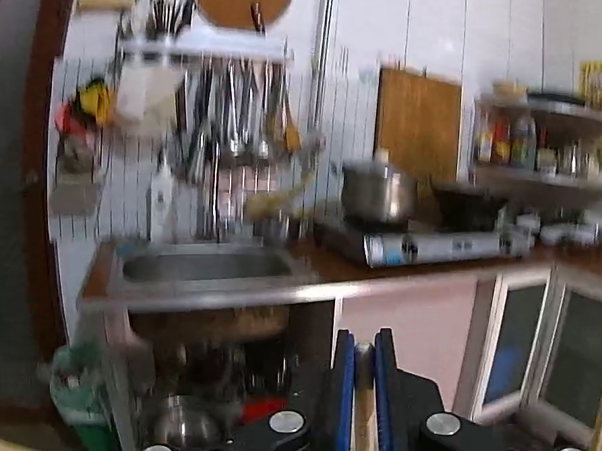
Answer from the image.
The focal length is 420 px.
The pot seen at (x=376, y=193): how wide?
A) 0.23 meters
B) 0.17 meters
A) 0.23 meters
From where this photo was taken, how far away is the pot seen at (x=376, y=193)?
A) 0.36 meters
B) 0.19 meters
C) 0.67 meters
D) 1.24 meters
D) 1.24 meters
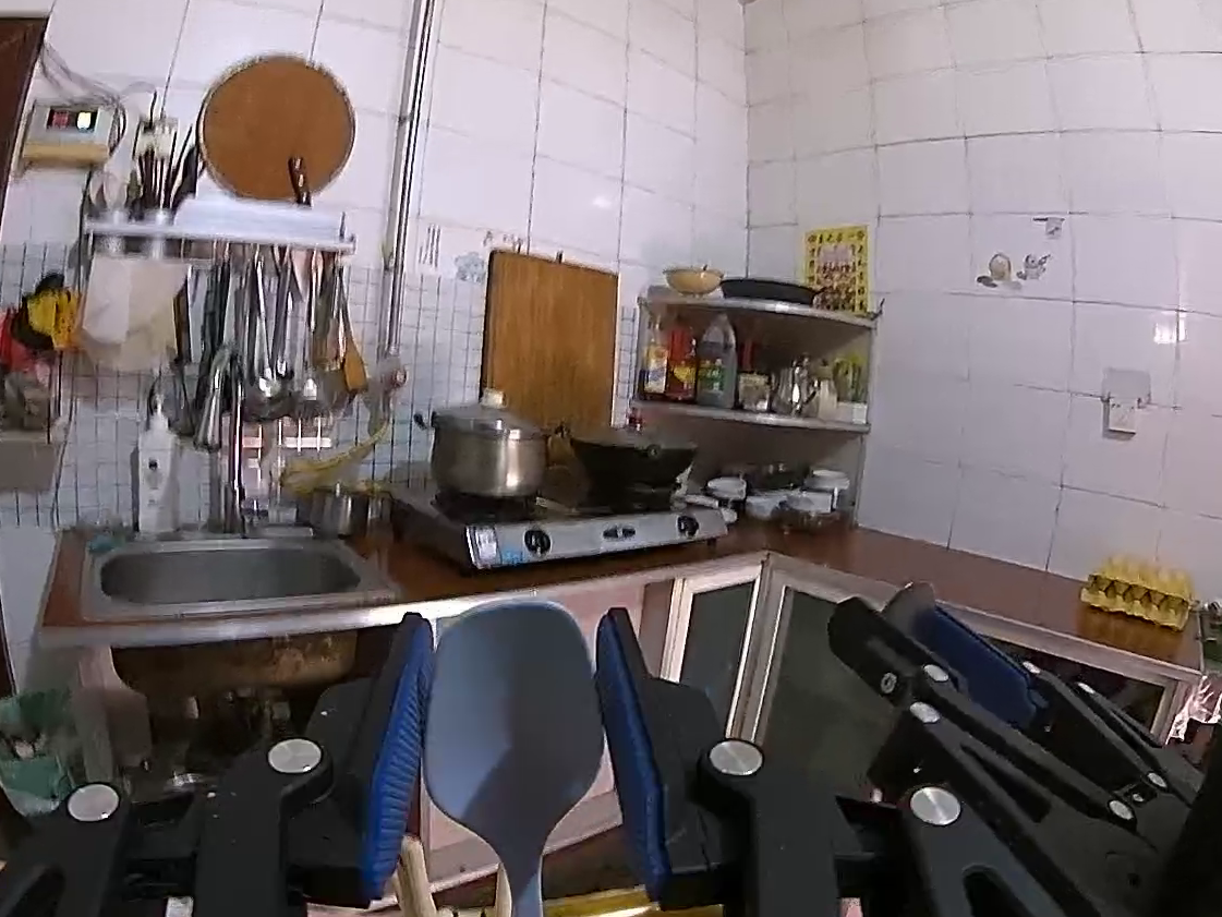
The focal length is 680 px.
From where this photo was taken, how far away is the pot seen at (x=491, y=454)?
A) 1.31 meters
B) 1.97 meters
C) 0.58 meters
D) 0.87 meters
A) 1.31 meters
